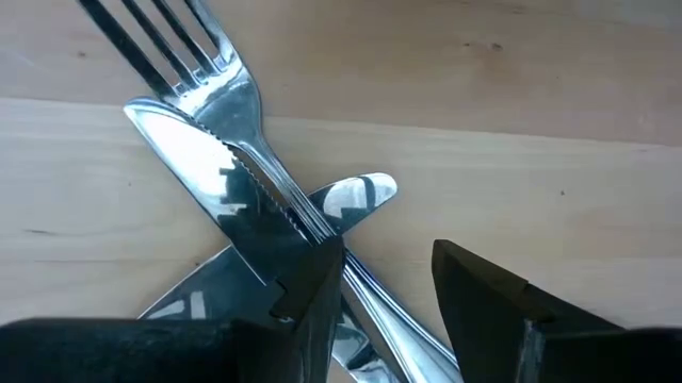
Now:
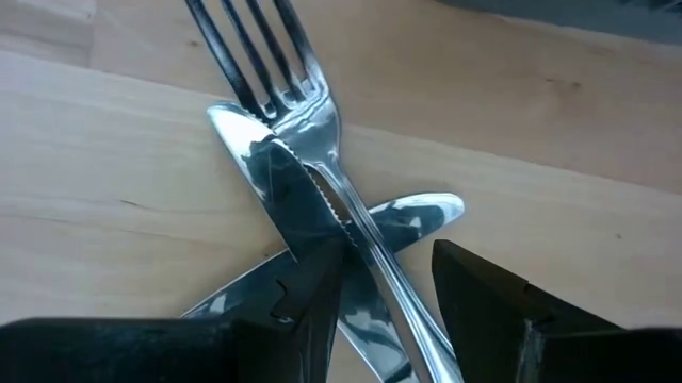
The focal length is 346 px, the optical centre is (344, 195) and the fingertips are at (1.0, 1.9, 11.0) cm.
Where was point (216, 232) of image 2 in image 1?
[141, 248]
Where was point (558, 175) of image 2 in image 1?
[491, 139]
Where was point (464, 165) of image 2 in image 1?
[391, 142]
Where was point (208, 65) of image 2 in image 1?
[104, 74]
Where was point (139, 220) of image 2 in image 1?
[51, 249]
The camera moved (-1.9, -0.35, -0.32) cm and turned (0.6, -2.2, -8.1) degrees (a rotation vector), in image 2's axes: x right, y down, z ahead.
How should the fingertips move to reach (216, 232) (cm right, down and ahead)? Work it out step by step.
In image 1: (141, 248)
Lens distortion: small
With the camera's turn undone = (141, 248) rotated by (-0.6, 2.2, 8.1) degrees = (153, 223)
Shift in x = 153 - 216 = -63 px
Pixels from centre = 153 - 344 = -191 px
Depth = (focal length * move right - pixels from centre * move ahead) / shift = (346 * (-1.9) - (-191) * (-0.32)) / (-63) = (-657.4 - 61.12) / (-63) = -718.52 / (-63) = 11.4 cm
Right of the camera = (x - centre x) * depth / focal length = (216 - 344) * 11.4 / 346 = -4.2 cm
Down from the camera = (y - centre y) * depth / focal length = (232 - 195) * 11.4 / 346 = 1.2 cm
Offset = (right, down, depth) - fingertips = (-4.2, 1.2, 11.4) - (1.0, 1.9, 11.0) = (-5.2, -0.7, 0.4) cm
Between the fingers? no
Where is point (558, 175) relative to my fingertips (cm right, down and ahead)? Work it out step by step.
In image 1: (491, 139)
Lens distortion: small
With the camera's turn undone = (491, 139) rotated by (-0.6, 2.2, 8.1) degrees = (513, 164)
Shift in x = 513 - 558 = -45 px
Pixels from centre = 513 - 344 = 169 px
Depth = (focal length * move right - pixels from centre * move ahead) / shift = (346 * (-1.9) - 169 * (-0.32)) / (-45) = (-657.4 - (-54.08)) / (-45) = -603.32 / (-45) = 13.4 cm
Right of the camera = (x - centre x) * depth / focal length = (558 - 344) * 13.4 / 346 = 8.3 cm
Down from the camera = (y - centre y) * depth / focal length = (175 - 195) * 13.4 / 346 = -0.8 cm
Offset = (right, down, depth) - fingertips = (8.3, -0.8, 13.4) - (1.0, 1.9, 11.0) = (7.3, -2.7, 2.4) cm
Between the fingers? no
